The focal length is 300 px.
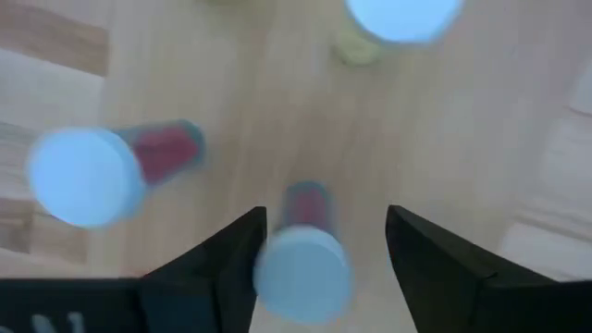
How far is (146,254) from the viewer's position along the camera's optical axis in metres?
0.157

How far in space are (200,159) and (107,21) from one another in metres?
0.107

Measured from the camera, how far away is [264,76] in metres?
0.135

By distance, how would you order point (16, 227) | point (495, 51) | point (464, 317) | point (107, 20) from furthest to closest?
point (16, 227), point (107, 20), point (495, 51), point (464, 317)

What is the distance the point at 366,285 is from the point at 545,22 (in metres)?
0.140

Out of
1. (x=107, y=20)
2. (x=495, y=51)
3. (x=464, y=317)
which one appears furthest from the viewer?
(x=107, y=20)

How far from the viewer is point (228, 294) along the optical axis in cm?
6.7

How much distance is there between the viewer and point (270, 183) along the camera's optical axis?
144 millimetres

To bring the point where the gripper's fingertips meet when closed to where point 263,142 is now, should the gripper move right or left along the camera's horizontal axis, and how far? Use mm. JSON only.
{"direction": "left", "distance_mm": 27}

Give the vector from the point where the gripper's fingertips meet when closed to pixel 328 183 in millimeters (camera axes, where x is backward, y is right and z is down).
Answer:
(-32, 4, -11)

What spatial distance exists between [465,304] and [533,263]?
0.581ft

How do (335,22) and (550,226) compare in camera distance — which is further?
(550,226)

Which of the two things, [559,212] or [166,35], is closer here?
[166,35]

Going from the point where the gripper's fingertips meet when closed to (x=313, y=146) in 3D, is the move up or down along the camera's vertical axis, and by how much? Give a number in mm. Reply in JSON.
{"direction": "up", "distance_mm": 28}

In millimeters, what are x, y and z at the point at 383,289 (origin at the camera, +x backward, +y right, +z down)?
(-153, 43, 62)

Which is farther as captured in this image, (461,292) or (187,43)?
(187,43)

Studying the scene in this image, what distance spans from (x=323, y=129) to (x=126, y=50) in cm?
9.6

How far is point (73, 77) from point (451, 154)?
8.43 inches

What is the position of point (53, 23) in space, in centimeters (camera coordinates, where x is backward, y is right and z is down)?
(-17.2, -14.2, -8.3)

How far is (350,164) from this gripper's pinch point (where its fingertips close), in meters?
0.038

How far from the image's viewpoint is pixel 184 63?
0.443ft

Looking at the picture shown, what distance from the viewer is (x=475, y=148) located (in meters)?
0.134

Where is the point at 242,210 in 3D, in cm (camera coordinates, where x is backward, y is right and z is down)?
(-14.9, -2.8, 2.1)

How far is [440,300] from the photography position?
7.1cm

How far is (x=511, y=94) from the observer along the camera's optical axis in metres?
0.127

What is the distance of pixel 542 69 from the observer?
12.5 centimetres

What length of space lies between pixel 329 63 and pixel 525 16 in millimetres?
81
